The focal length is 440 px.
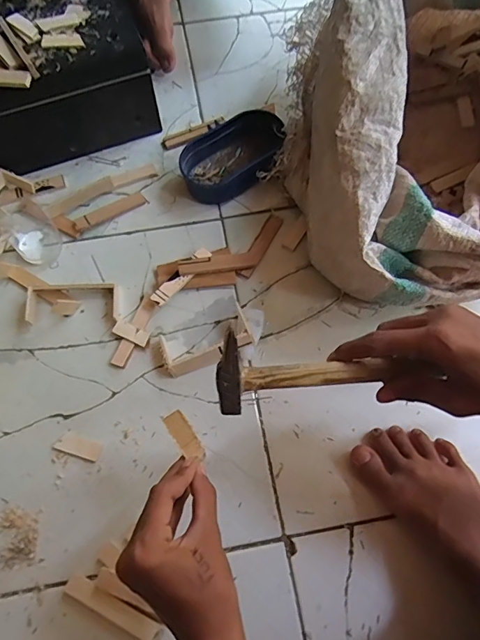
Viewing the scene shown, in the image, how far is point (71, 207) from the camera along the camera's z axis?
0.594 meters

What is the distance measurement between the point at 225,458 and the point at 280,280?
9.02 inches

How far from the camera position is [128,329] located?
0.532m

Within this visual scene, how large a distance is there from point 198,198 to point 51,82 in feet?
0.716

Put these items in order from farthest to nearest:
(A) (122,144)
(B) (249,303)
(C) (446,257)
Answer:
1. (A) (122,144)
2. (B) (249,303)
3. (C) (446,257)

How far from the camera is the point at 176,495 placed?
0.353m

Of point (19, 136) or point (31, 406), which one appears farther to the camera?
point (19, 136)

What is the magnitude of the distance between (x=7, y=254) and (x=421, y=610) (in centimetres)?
61.1

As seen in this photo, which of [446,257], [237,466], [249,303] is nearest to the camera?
[446,257]

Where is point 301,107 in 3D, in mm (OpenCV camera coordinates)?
(84, -289, 602)

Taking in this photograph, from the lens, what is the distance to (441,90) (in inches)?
26.14

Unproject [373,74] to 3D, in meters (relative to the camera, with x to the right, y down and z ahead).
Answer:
(0.145, -0.267, 0.481)

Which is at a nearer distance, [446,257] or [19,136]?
[446,257]

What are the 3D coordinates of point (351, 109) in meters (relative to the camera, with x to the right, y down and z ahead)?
(0.121, -0.226, 0.477)

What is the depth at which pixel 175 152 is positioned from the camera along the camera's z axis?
25.00 inches

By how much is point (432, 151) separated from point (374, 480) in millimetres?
459

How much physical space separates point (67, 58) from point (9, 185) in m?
0.185

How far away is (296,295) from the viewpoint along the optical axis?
0.563 meters

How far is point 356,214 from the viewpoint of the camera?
0.435 m

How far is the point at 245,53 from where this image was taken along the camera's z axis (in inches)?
28.26

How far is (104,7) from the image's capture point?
558mm

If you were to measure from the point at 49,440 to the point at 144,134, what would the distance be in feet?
1.440
